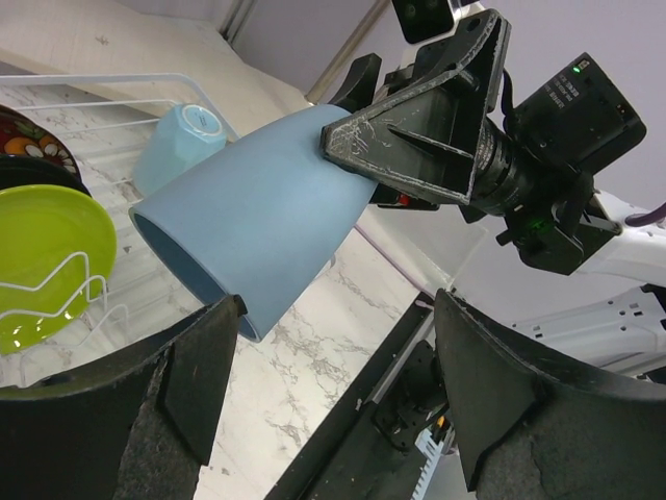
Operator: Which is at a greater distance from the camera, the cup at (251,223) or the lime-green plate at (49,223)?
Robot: Between the cup at (251,223) and the lime-green plate at (49,223), the more distant from the lens is the lime-green plate.
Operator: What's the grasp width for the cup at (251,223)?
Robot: From the image, the width of the cup at (251,223) is estimated at 6.5 cm.
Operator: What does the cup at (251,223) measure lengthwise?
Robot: In the real world, the longest dimension of the cup at (251,223) is about 9.3 cm.
